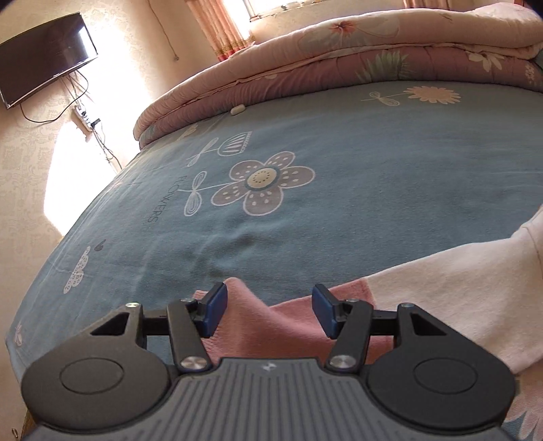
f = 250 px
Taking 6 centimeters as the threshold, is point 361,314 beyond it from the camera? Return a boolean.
True
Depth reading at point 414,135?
The scene depth at point 414,135 is 36.4 centimeters.
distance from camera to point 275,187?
The image puts point 275,187 at a depth of 39.1 centimeters.
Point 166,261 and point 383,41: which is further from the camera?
Checking point 166,261 against point 383,41, the farther from the camera turns out to be point 383,41.
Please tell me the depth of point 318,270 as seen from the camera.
Along the camera's viewing axis, point 318,270 is 25.8 centimeters out.
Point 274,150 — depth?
Point 274,150 appears at a camera distance of 48.1 centimeters.
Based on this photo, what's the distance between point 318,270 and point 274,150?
The estimated distance from point 274,150 to point 318,270 is 30.0 centimeters.
